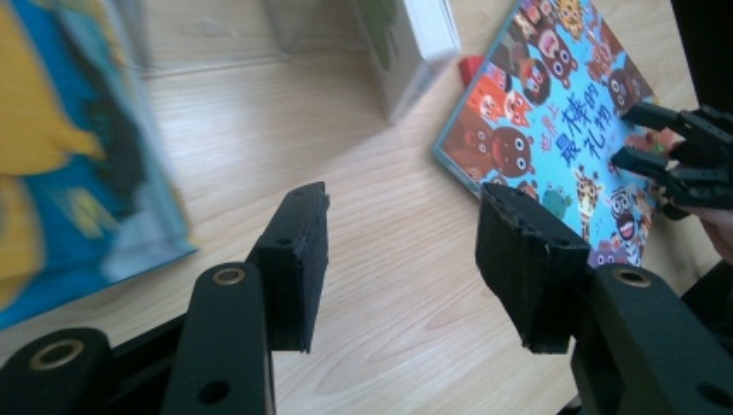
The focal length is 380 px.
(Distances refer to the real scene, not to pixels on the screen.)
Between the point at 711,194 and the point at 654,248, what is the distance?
118 mm

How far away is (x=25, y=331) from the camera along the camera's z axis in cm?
16.7

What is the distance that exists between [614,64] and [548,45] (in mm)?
109

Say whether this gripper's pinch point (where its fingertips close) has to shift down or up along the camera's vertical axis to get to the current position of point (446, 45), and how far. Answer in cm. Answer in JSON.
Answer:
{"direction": "up", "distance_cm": 6.3}

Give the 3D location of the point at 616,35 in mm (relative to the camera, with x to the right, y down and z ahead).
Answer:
(295, -203, 439)

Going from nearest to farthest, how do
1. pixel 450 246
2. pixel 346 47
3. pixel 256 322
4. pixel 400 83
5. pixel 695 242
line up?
1. pixel 256 322
2. pixel 400 83
3. pixel 346 47
4. pixel 450 246
5. pixel 695 242

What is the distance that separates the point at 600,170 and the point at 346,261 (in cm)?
27.2

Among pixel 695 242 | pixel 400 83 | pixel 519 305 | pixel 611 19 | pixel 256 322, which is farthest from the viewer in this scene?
pixel 695 242

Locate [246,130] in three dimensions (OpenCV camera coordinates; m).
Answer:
(-0.071, -0.046, 0.223)

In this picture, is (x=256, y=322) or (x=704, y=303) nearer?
(x=256, y=322)

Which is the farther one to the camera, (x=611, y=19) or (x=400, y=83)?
(x=611, y=19)

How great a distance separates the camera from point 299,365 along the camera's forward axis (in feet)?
0.73

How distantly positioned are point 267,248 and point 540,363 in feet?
1.06

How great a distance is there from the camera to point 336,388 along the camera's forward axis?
232 mm

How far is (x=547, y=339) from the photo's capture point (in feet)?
0.26

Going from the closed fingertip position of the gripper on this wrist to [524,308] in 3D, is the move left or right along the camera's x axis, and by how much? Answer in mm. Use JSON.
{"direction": "right", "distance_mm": 24}

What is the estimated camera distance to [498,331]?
300 millimetres

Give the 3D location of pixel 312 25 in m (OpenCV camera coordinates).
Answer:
(-0.037, -0.122, 0.251)

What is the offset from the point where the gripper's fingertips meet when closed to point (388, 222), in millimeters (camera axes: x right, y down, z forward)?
(5, 8, 151)

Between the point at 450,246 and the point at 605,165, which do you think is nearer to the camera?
the point at 450,246

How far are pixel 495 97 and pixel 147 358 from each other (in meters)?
0.29

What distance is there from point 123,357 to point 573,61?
412 mm

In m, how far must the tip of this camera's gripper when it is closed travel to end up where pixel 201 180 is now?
0.14

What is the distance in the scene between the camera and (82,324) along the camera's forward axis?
6.95 inches

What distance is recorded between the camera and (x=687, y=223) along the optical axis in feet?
1.53

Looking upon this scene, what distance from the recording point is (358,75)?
0.26 metres

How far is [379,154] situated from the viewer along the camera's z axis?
10.44 inches
